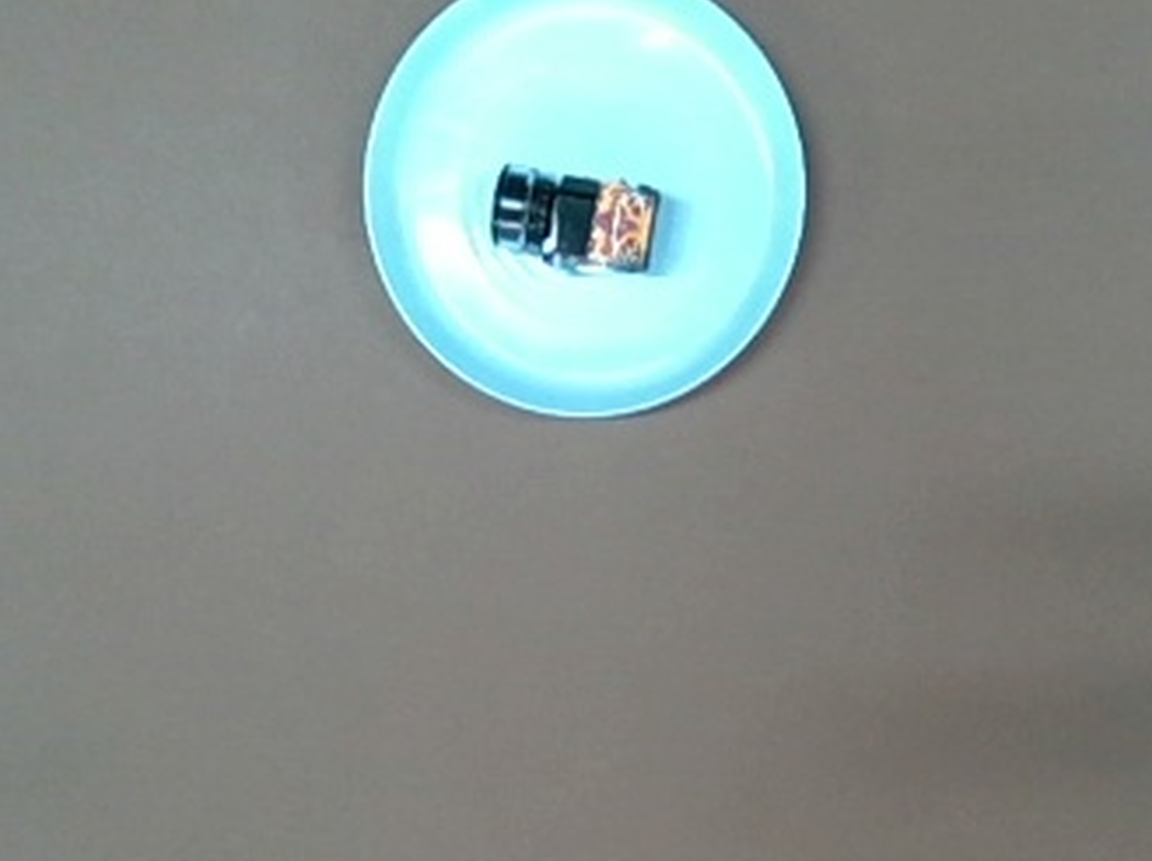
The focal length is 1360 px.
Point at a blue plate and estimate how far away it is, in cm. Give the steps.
Position in the image: (576, 68)
Opposite edges: (365, 189), (803, 189)
Apparent size = 803 - 365 = 438 px
True size: about 18.4 cm
Depth = focal length * true size / apparent size = 1360 * 18.4 / 438 = 57.1 cm
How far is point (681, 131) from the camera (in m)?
0.569
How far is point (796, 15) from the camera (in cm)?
56.7
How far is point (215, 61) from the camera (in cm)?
58.0
